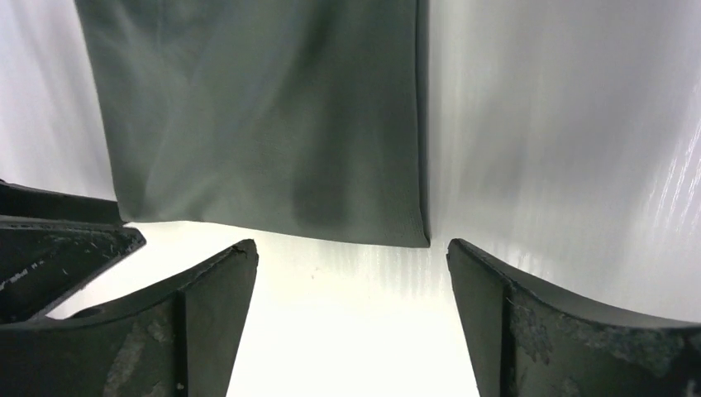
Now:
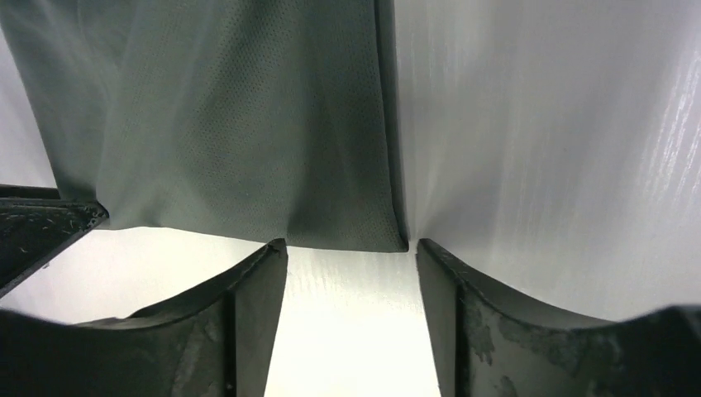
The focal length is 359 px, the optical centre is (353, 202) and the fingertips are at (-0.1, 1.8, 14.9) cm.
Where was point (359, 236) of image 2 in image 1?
[387, 232]
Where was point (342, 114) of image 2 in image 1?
[381, 124]
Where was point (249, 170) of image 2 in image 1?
[295, 170]
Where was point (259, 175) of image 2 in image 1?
[304, 174]
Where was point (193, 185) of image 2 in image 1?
[244, 181]
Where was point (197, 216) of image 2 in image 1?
[244, 209]
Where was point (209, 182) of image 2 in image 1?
[259, 178]
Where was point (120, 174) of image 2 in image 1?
[172, 172]
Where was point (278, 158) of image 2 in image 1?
[322, 159]
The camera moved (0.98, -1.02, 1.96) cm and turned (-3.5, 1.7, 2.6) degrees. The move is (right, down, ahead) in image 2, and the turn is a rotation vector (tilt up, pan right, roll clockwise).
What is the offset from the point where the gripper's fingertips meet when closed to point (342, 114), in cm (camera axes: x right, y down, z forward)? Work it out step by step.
In image 1: (381, 124)
Lens distortion: small
Corrected for the turn = (381, 124) rotated by (3.5, -1.7, -2.6) degrees = (367, 100)
Disparity in x = 367 - 342 = 25 px
Pixels from centre = 367 - 353 = 14 px
Depth = (focal length * move right - pixels from centre * move ahead) / disparity = (359 * 0.98 - 14 * 1.96) / 25 = (351.82 - 27.44) / 25 = 324.38 / 25 = 13.0 cm
Right of the camera = (x - centre x) * depth / focal length = (342 - 353) * 13.0 / 359 = -0.4 cm
Down from the camera = (y - centre y) * depth / focal length = (114 - 202) * 13.0 / 359 = -3.2 cm
From the fingertips = (right, down, depth) - fingertips = (-0.4, -3.2, 13.0) - (-0.1, 1.8, 14.9) = (-0.3, -5.0, -1.9) cm
Is that point where the fingertips would close? no
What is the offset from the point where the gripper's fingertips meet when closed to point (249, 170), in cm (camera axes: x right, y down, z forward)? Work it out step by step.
In image 1: (295, 170)
Lens distortion: small
Corrected for the turn = (295, 170) rotated by (3.5, -1.7, -2.6) degrees = (282, 150)
Disparity in x = 282 - 249 = 33 px
Pixels from centre = 282 - 353 = -71 px
Depth = (focal length * move right - pixels from centre * move ahead) / disparity = (359 * 0.98 - (-71) * 1.96) / 33 = (351.82 - (-139.16)) / 33 = 490.98 / 33 = 14.9 cm
Right of the camera = (x - centre x) * depth / focal length = (249 - 353) * 14.9 / 359 = -4.3 cm
Down from the camera = (y - centre y) * depth / focal length = (170 - 202) * 14.9 / 359 = -1.3 cm
From the fingertips = (right, down, depth) - fingertips = (-4.3, -1.3, 14.9) - (-0.1, 1.8, 14.9) = (-4.2, -3.1, 0.0) cm
Is that point where the fingertips would close? no
